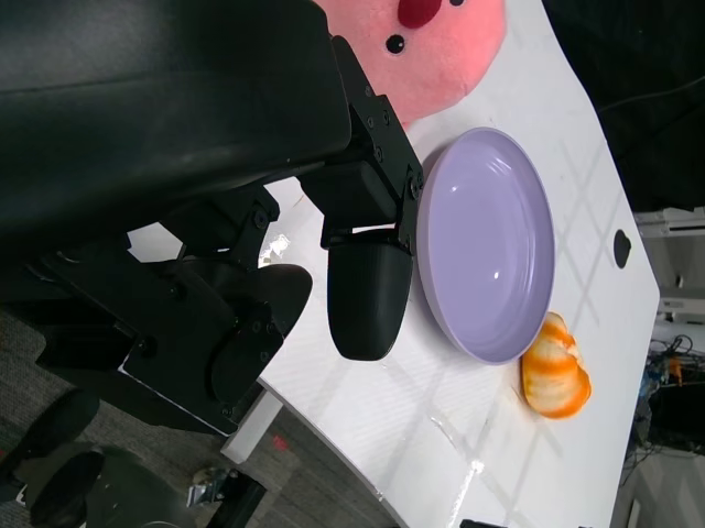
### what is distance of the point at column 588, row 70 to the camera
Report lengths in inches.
About 31.3 inches.

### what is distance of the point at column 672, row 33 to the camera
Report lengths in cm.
It's 69.8 centimetres away.

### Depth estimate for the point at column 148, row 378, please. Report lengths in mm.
It's 81 millimetres away.

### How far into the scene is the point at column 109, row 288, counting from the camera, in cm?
7.4 centimetres.

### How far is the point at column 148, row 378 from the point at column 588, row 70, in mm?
They're about 929 millimetres apart.

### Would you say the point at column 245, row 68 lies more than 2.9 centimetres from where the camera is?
yes

